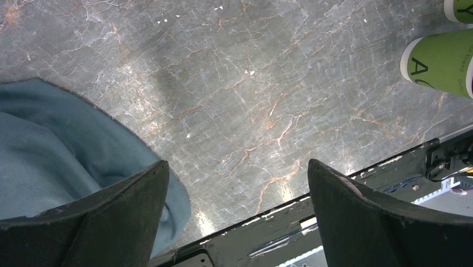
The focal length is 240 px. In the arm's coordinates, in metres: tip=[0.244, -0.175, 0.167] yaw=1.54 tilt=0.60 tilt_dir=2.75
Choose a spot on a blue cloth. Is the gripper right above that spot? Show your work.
Blue cloth: pixel (51, 180)
Spot straight below the gripper: (206, 109)
Offset right in the image: about -0.133 m
Offset up in the image: about -0.027 m
Image right, in the arm's axes = (cos(yaw), sin(yaw)) = (cos(1.54), sin(1.54)) = (0.031, 1.000)
Image up, in the arm's axes = (-sin(yaw), cos(yaw)) = (-1.000, 0.031)
Move = offset right * image right + offset up * image up = -0.133 * (0.031, 1.000) + (-0.027) * (-1.000, 0.031) = (0.023, -0.134) m
New position = tip + move = (0.244, -0.175) + (0.023, -0.134) = (0.267, -0.309) m
Distance to move = sqrt(0.023^2 + (-0.134)^2) = 0.136 m
Lined up (within 0.02 m)? 0.136 >= 0.02, so no
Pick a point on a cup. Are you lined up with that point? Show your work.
Cup: pixel (435, 59)
Spot straight below the gripper: (206, 109)
Offset right in the image: about 0.273 m
Offset up in the image: about 0.059 m
Image right, in the arm's axes = (cos(yaw), sin(yaw)) = (cos(1.54), sin(1.54)) = (0.031, 1.000)
Image up, in the arm's axes = (-sin(yaw), cos(yaw)) = (-1.000, 0.031)
Move = offset right * image right + offset up * image up = 0.273 * (0.031, 1.000) + 0.059 * (-1.000, 0.031) = (-0.051, 0.275) m
New position = tip + move = (0.244, -0.175) + (-0.051, 0.275) = (0.193, 0.100) m
Distance to move = sqrt((-0.051)^2 + 0.275^2) = 0.280 m
Lined up (within 0.02 m)? 0.280 >= 0.02, so no
